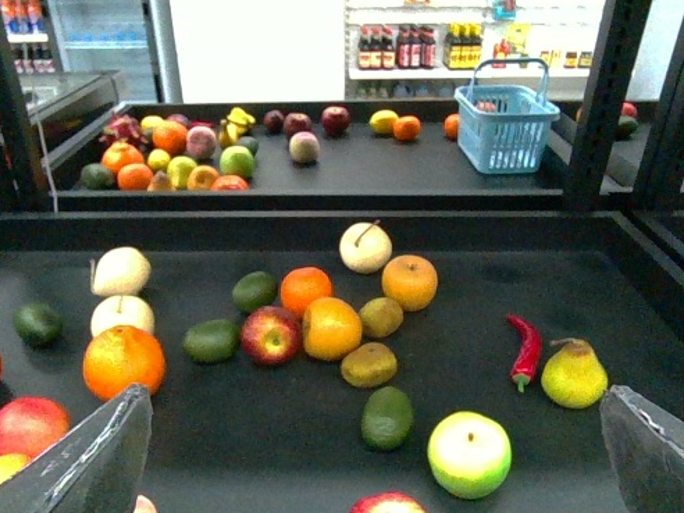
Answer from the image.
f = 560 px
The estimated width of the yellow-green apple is 84 mm.
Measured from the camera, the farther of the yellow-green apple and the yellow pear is the yellow pear.
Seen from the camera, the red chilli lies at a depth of 748 mm.
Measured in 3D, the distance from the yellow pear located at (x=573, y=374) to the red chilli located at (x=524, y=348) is 100 mm.
